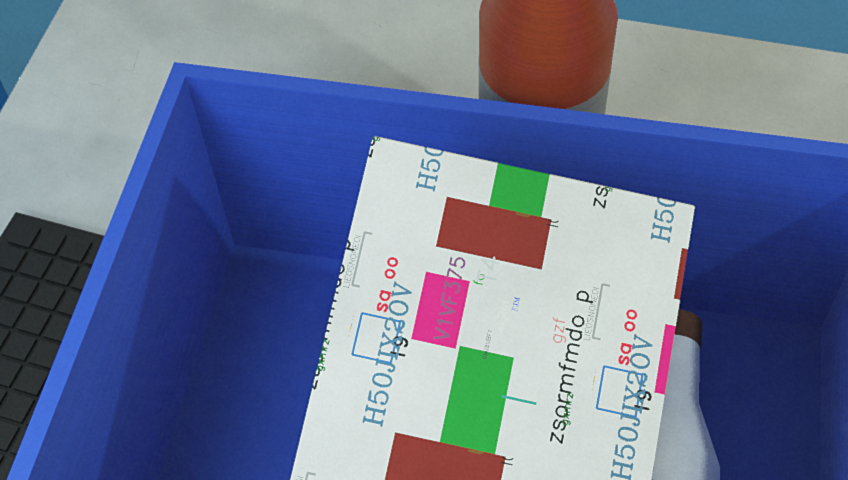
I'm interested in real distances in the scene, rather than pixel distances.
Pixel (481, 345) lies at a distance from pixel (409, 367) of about 3.4 centimetres.
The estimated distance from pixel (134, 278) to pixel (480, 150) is 20.0 centimetres.
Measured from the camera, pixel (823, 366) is 74.2 centimetres away.
